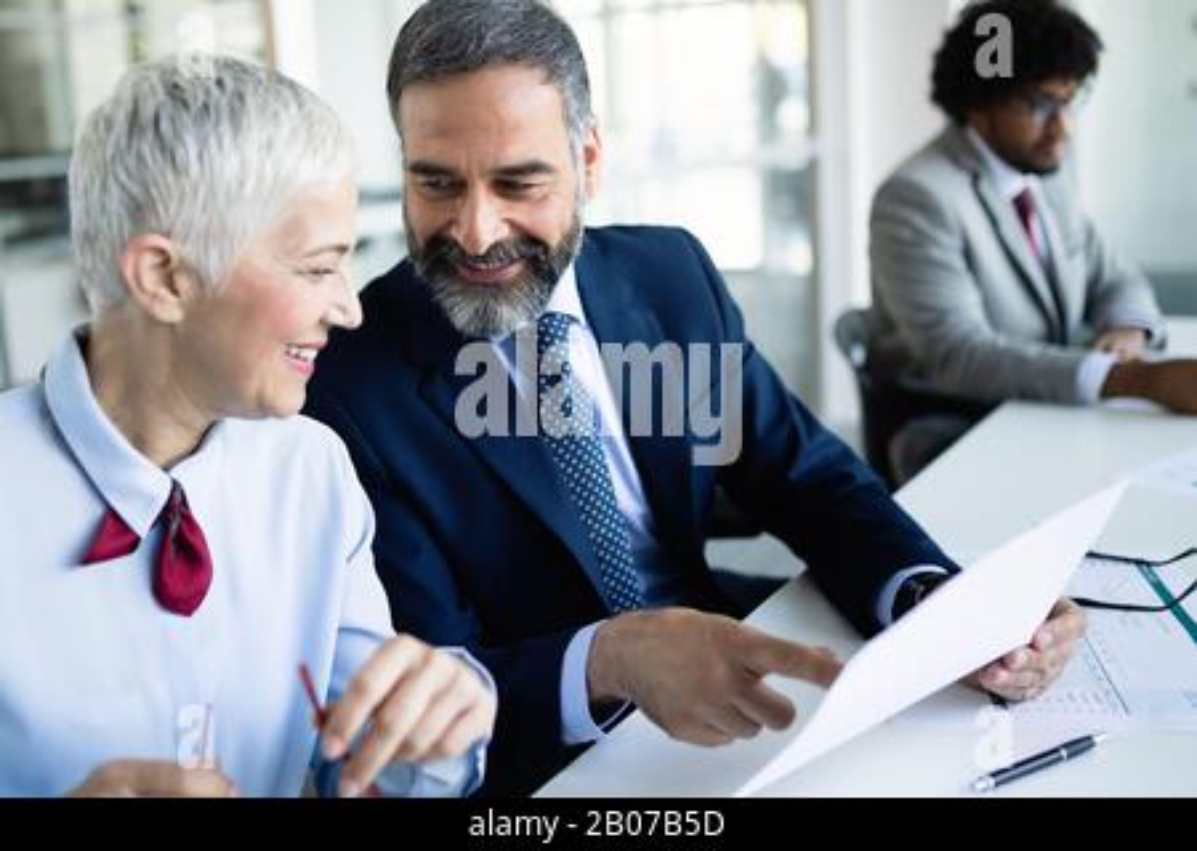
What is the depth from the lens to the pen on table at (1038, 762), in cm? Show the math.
Opposite edges: (971, 787), (1104, 736)
Real size across the line of sight ≈ 10.5 cm
Apparent size = √((1104 − 971)² + (787 − 736)²) = 142 px
Focal length ≈ 1280 px
Distance = focal length × real size ÷ apparent size = 1280 × 10.5 ÷ 142 = 94.6 cm
